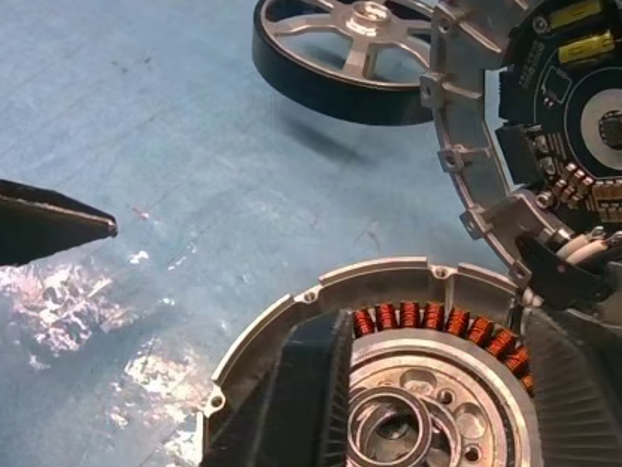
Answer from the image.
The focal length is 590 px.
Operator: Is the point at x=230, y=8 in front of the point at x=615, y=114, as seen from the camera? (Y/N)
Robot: N
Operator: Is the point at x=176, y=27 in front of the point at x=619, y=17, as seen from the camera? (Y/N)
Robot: N
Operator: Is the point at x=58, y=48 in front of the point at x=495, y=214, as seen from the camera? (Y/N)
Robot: N
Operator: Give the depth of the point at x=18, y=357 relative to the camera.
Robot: ~19.2 centimetres
